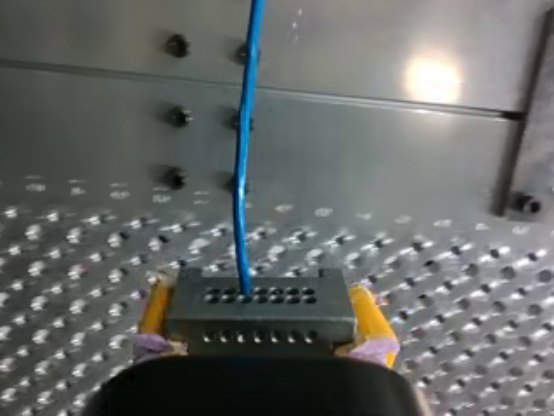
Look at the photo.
The z-distance from the camera to point (59,377) is 28.2 centimeters.
The camera depth at point (284,97) is 24.1 centimeters.
A string stretched from point (450,143) to point (395,49) would measure 5.2 centimeters.
The image puts point (399,321) at a depth of 28.3 centimeters.
The image puts point (450,143) at a depth of 25.2 centimeters.
The actual distance between point (399,321) and point (284,97) is close to 13.5 centimeters.
